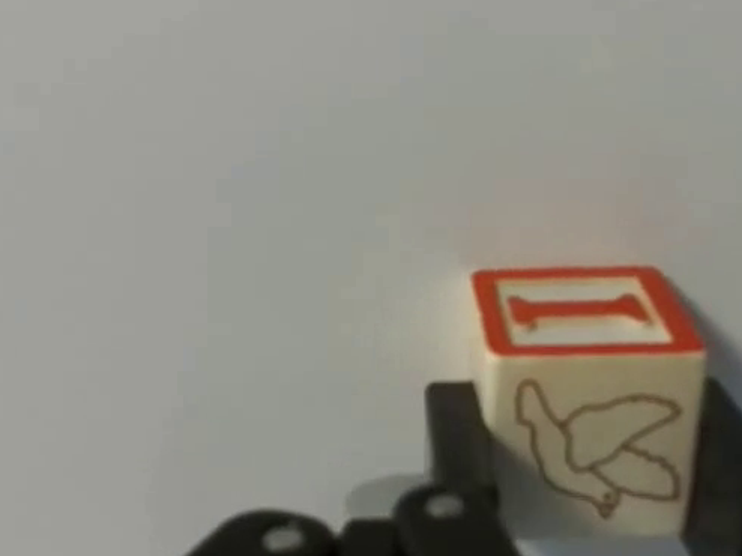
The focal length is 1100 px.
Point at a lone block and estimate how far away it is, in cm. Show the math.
Location: (591, 418)
Endpoints: (589, 268), (594, 524)
Span in pixels = √((594 - 589)² + (524 - 268)²) = 256 px
Actual span ≈ 3.8 cm
Distance = focal length · actual span / span in pixels = 1100 · 3.8 / 256 = 16.3 cm
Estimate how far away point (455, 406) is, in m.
0.16
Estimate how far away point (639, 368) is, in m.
0.14
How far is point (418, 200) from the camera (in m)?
0.16
